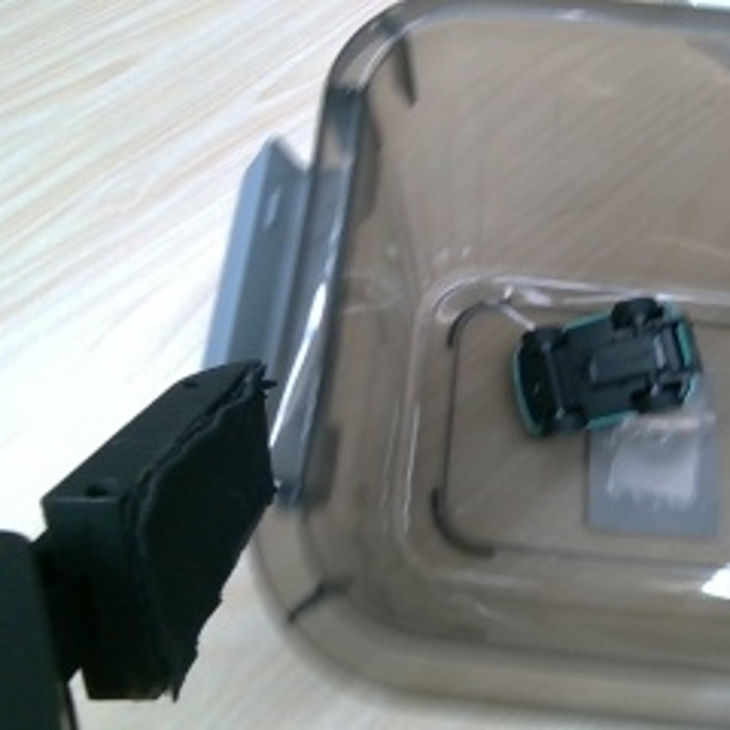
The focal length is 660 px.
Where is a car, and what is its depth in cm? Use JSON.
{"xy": [603, 369], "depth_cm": 23.4}
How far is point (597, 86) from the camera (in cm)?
18.7
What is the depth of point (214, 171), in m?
0.297
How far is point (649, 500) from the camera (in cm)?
25.5
